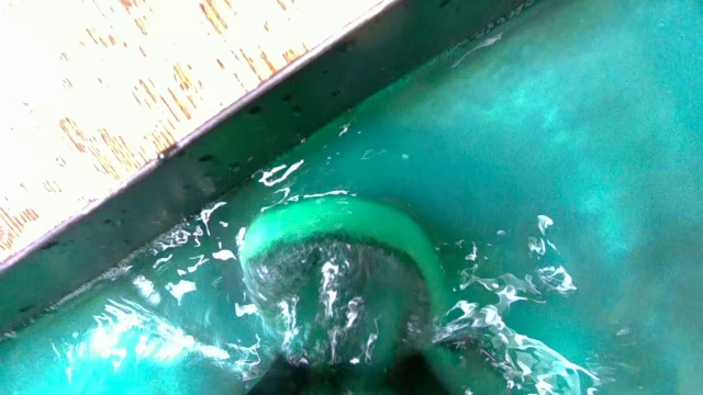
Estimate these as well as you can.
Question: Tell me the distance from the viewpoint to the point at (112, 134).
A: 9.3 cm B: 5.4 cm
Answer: A: 9.3 cm

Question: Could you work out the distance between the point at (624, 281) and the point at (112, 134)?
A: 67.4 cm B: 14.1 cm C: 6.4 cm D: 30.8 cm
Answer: B: 14.1 cm

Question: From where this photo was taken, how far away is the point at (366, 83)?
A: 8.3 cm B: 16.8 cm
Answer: A: 8.3 cm

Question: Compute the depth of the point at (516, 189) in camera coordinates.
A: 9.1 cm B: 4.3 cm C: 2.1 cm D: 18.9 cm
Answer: A: 9.1 cm

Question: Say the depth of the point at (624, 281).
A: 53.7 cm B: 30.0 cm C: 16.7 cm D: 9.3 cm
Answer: D: 9.3 cm

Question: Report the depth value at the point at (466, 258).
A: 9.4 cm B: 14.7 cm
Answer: A: 9.4 cm

